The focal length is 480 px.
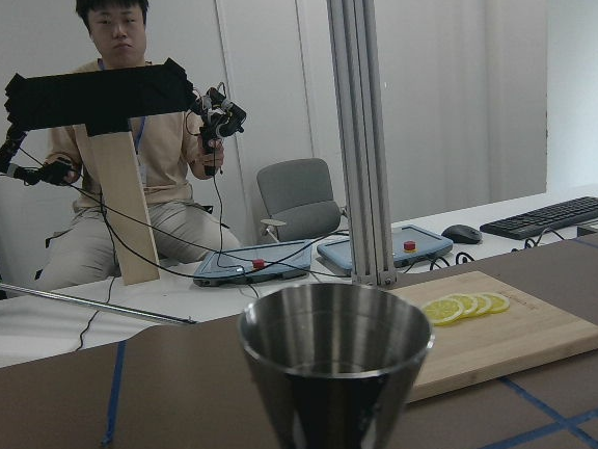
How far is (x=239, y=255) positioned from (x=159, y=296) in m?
0.244

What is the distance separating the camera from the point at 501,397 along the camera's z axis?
468mm

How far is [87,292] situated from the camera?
4.127ft

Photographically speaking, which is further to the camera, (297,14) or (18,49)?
(297,14)

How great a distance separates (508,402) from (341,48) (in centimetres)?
49.4

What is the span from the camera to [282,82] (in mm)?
2624

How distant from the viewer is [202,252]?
4.848 ft

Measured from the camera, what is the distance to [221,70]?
2509mm

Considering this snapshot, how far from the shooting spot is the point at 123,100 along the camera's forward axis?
1191mm

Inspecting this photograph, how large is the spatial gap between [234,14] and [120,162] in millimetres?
1559

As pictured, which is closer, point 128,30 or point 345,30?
point 345,30

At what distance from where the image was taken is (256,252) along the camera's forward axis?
51.79 inches

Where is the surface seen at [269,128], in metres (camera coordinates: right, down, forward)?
(-0.162, -0.525, 2.652)

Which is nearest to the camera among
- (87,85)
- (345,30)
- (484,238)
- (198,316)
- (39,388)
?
(39,388)

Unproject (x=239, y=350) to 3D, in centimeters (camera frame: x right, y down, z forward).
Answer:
(-7.8, 16.5, 62.5)

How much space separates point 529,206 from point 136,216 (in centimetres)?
120.0

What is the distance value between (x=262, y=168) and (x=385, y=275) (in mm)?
1982

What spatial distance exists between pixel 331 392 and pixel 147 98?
45.17 inches

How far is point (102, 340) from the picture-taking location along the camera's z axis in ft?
3.151

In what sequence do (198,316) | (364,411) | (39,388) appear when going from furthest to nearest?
(198,316) > (39,388) > (364,411)

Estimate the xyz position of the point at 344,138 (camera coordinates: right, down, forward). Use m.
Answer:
(0.066, -0.126, 0.713)

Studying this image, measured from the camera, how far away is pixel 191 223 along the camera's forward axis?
61.30 inches
